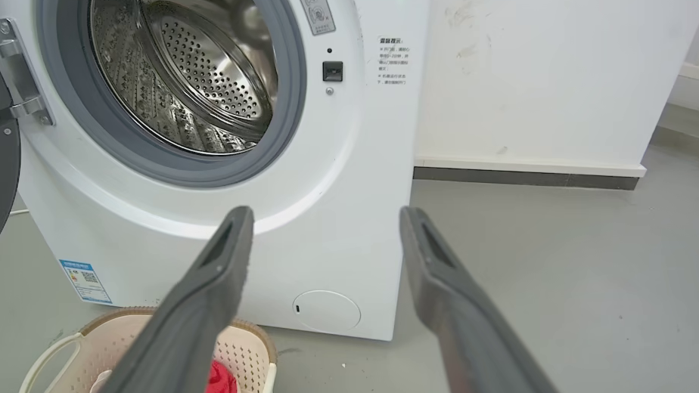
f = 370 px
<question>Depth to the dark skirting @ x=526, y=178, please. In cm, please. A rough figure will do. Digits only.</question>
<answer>112</answer>
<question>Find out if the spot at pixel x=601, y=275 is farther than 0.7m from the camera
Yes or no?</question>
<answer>yes</answer>
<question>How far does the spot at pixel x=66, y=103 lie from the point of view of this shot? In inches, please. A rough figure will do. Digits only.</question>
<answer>19</answer>
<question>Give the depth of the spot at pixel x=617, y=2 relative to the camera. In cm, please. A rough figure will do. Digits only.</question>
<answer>86</answer>
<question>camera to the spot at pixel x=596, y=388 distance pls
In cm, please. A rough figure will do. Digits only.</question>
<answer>63</answer>
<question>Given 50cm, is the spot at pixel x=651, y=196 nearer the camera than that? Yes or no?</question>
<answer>no</answer>
